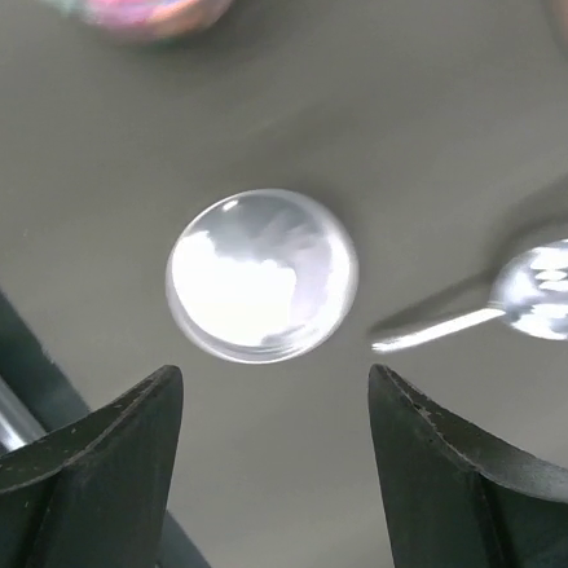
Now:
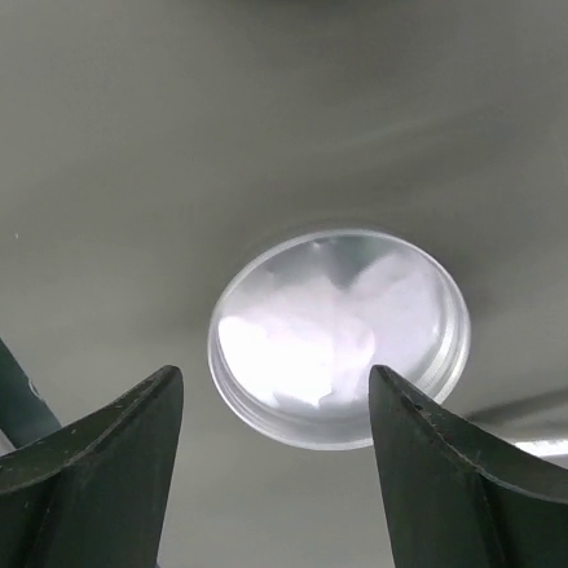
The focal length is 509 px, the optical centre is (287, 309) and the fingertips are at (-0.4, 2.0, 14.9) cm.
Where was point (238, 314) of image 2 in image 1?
[184, 264]
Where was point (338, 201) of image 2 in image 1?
[242, 173]
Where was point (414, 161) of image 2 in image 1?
[289, 140]
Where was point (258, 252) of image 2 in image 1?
[192, 218]
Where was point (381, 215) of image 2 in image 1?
[274, 179]
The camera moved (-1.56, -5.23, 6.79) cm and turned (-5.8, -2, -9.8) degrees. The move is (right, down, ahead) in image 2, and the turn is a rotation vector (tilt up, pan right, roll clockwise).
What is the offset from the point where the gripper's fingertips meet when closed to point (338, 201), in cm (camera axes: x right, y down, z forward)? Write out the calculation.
Same point in image 1: (242, 173)
Lens distortion: small
Without the rotation = (242, 173) rotated by (5.8, 2, 9.8) degrees = (288, 112)
Disparity in y = 112 - 201 = -89 px
Pixels from centre = 112 - 309 = -197 px
Depth = (focal length × move down - pixels from centre × move ahead) / disparity = (509 × (-5.23) - (-197) × 6.79) / (-89) = (-2662.07 - (-1337.63)) / (-89) = -1324.44 / (-89) = 14.9 cm
Right of the camera = (x - centre x) × depth / focal length = (338 - 287) × 14.9 / 509 = 1.5 cm
Down from the camera = (y - centre y) × depth / focal length = (201 - 309) × 14.9 / 509 = -3.2 cm
Offset = (right, down, depth) - fingertips = (1.5, -3.2, 14.9) - (-0.4, 2.0, 14.9) = (1.9, -5.2, 0.0) cm
Would the fingertips close on that exact spot? no
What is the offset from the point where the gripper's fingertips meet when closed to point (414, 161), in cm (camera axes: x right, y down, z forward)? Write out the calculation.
Same point in image 1: (289, 140)
Lens distortion: small
Without the rotation = (289, 140) rotated by (5.8, 2, 9.8) degrees = (342, 85)
Disparity in y = 85 - 161 = -76 px
Pixels from centre = 85 - 309 = -224 px
Depth = (focal length × move down - pixels from centre × move ahead) / disparity = (509 × (-5.23) - (-224) × 6.79) / (-76) = (-2662.07 - (-1520.96)) / (-76) = -1141.11 / (-76) = 15.0 cm
Right of the camera = (x - centre x) × depth / focal length = (414 - 287) × 15.0 / 509 = 3.7 cm
Down from the camera = (y - centre y) × depth / focal length = (161 - 309) × 15.0 / 509 = -4.4 cm
Offset = (right, down, depth) - fingertips = (3.7, -4.4, 15.0) - (-0.4, 2.0, 14.9) = (4.1, -6.4, 0.1) cm
Would the fingertips close on that exact spot? no
